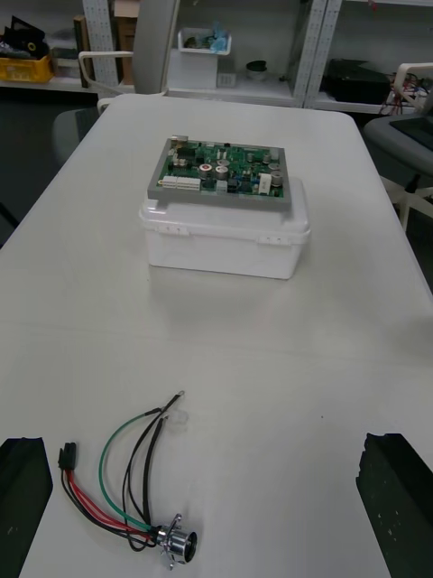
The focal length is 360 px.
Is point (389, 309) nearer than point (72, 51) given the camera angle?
Yes

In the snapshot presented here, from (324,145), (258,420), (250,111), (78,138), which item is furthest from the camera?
(78,138)

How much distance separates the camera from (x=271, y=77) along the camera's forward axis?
9.526ft

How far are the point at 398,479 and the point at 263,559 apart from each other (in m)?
0.321

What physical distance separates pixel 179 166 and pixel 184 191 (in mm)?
74

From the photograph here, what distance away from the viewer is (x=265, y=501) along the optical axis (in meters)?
0.360

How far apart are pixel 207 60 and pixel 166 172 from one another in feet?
8.200

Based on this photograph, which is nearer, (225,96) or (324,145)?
(324,145)

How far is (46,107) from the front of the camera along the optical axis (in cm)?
271.9

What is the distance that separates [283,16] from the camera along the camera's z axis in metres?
2.588

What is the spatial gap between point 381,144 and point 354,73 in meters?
1.393

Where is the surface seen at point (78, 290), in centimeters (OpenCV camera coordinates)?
(-20.6, 0.4, 54.3)

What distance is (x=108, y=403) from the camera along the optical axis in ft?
1.387

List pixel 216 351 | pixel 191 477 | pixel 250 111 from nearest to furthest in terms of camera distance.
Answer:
1. pixel 191 477
2. pixel 216 351
3. pixel 250 111

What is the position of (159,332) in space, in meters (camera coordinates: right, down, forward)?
(-0.076, 0.063, 0.495)

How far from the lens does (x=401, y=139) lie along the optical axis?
157.4cm

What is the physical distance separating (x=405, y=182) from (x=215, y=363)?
188.0 centimetres

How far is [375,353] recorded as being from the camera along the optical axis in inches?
19.33

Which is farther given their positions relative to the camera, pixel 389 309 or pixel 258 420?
pixel 389 309

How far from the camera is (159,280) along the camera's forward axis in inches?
22.19

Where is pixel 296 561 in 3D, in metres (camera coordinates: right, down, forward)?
(0.078, 0.256, 0.327)

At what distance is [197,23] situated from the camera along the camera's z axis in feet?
8.638

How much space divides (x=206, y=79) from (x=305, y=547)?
9.594ft
